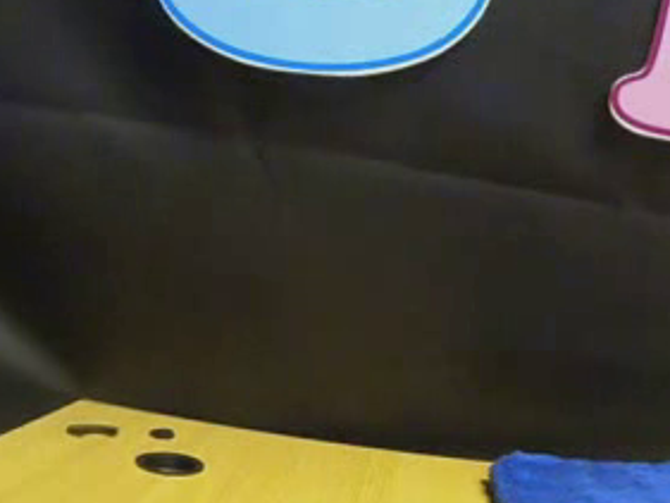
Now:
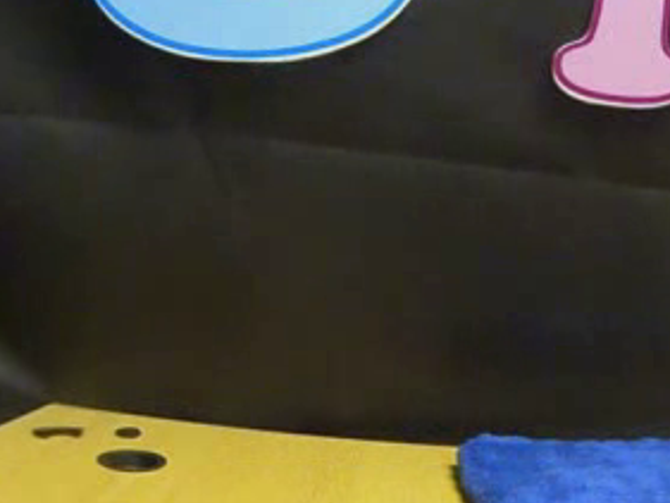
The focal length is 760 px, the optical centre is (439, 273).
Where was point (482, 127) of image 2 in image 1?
[536, 152]
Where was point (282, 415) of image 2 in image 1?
[316, 424]
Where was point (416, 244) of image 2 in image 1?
[463, 263]
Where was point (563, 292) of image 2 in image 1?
[602, 317]
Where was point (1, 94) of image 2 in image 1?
[55, 89]
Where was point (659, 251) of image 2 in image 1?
out of view
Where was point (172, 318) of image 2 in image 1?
[214, 322]
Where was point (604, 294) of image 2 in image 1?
[641, 321]
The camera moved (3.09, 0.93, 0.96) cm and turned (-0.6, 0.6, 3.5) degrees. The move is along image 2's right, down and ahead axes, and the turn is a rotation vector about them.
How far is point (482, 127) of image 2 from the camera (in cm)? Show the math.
Same point in image 1: (536, 152)
Lens distortion: too large to triangulate
Estimated depth ≈ 59.2 cm
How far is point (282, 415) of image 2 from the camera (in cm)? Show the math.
Same point in image 1: (316, 424)
Lens distortion: too large to triangulate
Estimated depth ≈ 63.7 cm
